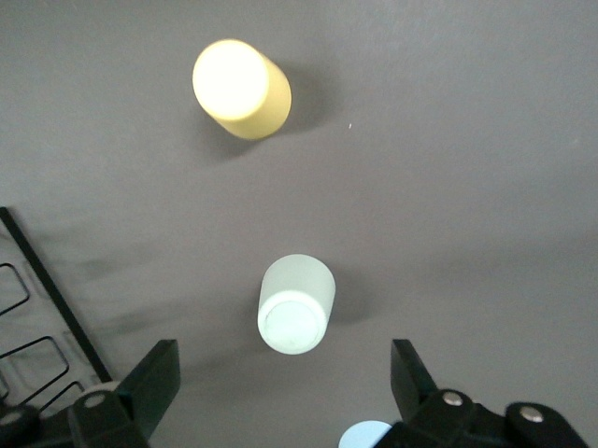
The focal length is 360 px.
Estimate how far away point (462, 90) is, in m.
0.338
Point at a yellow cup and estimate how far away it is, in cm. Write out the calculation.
Pixel: (239, 86)
Endpoints: (215, 119), (266, 59)
Size in the image = √((266 − 215)² + (119 − 59)²) = 79 px
Physical size ≈ 5.9 cm
Depth = focal length × physical size / size in the image = 360 × 5.9 / 79 = 26.9 cm
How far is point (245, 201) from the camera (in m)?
0.363
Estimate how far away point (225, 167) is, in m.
0.357
